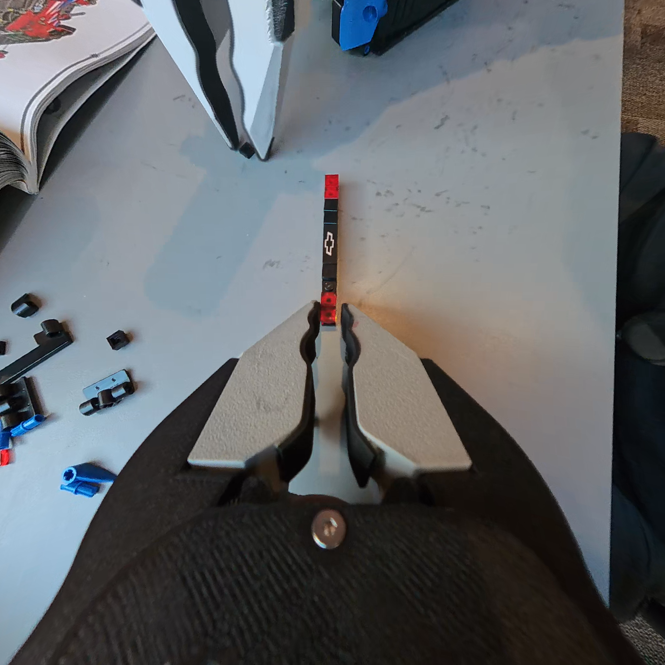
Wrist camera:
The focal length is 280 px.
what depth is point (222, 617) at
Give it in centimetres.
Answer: 4.0
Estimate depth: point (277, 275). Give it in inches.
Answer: 6.4
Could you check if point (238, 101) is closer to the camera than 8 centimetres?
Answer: no
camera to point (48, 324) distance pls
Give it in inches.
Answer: 6.0
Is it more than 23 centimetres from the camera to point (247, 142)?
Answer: no
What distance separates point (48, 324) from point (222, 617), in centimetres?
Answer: 18.5
